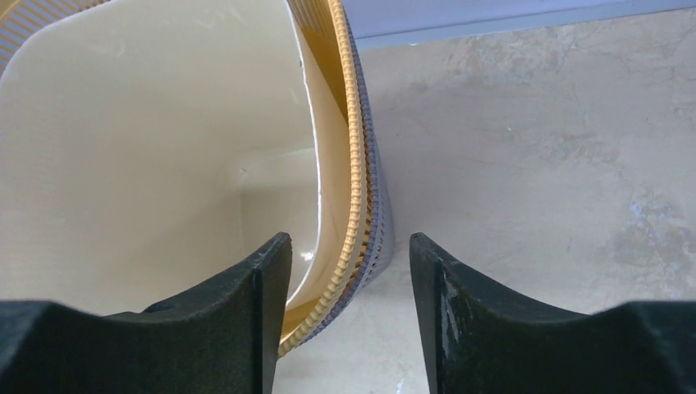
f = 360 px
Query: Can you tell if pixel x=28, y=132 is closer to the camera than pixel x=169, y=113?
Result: yes
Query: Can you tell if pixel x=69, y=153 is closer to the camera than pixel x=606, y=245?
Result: yes
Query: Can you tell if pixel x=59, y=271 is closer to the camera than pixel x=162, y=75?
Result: yes
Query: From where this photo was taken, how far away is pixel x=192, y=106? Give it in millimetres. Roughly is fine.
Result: 324
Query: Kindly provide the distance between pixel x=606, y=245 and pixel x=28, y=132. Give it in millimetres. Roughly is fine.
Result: 557
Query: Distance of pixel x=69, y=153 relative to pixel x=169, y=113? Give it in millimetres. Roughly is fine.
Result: 84
